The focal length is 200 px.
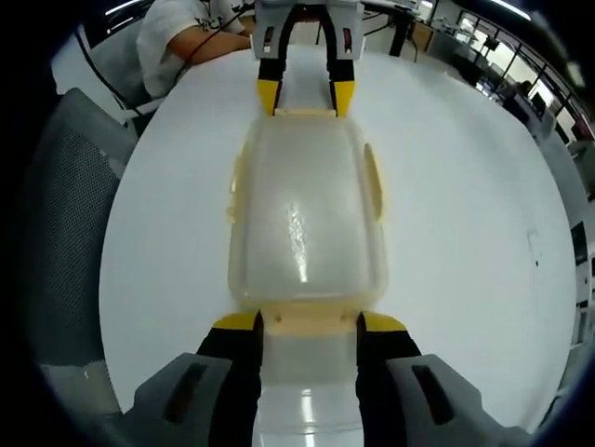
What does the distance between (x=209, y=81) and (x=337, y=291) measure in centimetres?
34.9

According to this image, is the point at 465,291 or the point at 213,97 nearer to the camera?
the point at 465,291

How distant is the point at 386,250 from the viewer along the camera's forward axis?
0.459ft

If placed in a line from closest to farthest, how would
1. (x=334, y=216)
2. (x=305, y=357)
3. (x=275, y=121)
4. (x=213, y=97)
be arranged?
(x=305, y=357) → (x=334, y=216) → (x=275, y=121) → (x=213, y=97)

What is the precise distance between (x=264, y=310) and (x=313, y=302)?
0.033m

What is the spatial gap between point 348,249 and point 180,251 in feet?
0.432

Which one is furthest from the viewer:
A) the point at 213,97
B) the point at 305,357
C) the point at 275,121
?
the point at 213,97

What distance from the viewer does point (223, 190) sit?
15.6cm

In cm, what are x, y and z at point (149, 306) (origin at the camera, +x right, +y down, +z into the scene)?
(-13.2, 6.8, 11.9)

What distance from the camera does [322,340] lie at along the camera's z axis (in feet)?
0.385

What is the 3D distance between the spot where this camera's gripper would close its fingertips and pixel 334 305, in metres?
0.010

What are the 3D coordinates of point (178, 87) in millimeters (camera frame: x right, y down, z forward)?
(-229, -254, 236)

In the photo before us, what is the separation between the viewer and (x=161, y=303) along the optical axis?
121 millimetres

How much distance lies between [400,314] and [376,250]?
0.171 ft

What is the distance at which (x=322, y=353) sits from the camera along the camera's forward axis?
11.4cm

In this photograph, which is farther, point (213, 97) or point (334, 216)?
point (213, 97)

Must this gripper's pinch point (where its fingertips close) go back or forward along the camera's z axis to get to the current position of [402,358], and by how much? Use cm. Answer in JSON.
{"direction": "back", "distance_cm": 7.2}

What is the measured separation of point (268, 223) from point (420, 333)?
14.7 centimetres

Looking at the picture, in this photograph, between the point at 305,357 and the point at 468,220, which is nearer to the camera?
the point at 305,357

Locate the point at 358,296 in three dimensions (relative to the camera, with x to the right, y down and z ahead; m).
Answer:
(0.037, 0.048, 0.127)

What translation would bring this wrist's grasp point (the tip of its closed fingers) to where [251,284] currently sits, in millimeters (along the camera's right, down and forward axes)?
(-48, -16, 1)

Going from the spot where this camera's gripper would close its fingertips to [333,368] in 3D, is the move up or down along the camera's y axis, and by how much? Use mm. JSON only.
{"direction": "down", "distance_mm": 42}

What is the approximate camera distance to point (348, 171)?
0.166 metres

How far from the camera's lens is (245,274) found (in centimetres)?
13.1

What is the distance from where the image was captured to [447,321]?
119 millimetres

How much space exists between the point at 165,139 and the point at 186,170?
0.082m

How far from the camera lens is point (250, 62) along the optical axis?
0.252 meters
